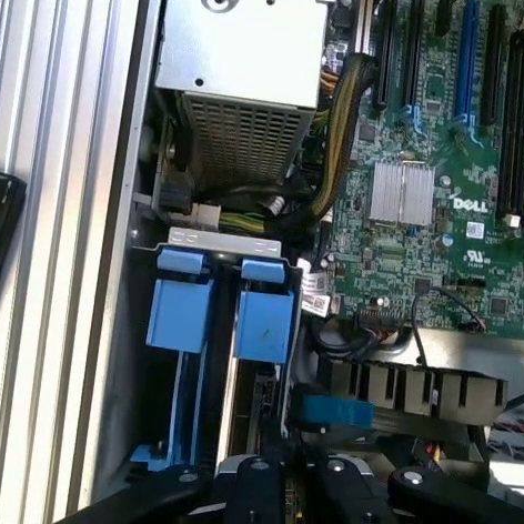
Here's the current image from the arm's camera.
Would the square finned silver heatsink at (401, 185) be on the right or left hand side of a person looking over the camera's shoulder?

right

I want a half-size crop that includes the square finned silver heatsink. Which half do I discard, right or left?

left

